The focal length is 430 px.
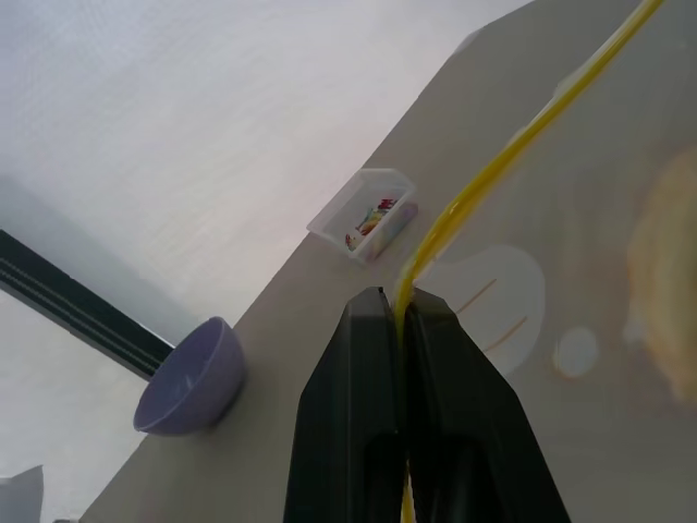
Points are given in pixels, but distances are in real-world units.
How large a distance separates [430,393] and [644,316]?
0.195m

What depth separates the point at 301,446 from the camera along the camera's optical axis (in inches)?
2.45

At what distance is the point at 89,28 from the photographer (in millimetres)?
657

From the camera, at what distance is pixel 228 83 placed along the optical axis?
75.8 centimetres

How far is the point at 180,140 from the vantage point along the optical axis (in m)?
0.734

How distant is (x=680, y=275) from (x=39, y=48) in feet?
2.663

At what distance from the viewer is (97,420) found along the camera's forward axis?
28.67 inches

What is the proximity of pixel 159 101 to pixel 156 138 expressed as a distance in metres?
0.061

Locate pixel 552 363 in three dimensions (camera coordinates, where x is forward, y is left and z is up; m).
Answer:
(0.223, -0.106, -0.051)

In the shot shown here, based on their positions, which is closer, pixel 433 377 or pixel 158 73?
pixel 433 377

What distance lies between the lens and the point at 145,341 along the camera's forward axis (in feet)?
2.434

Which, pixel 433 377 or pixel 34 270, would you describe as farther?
pixel 34 270

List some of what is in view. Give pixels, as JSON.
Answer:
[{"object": "strip", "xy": [491, 175]}]

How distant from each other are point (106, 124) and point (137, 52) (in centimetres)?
12.7

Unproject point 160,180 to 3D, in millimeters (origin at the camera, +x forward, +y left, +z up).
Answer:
(731, 319, 145)

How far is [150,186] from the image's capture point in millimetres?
726

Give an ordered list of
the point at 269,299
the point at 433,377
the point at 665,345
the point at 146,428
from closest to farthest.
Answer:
the point at 433,377 < the point at 665,345 < the point at 146,428 < the point at 269,299

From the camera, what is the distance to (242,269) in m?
0.819
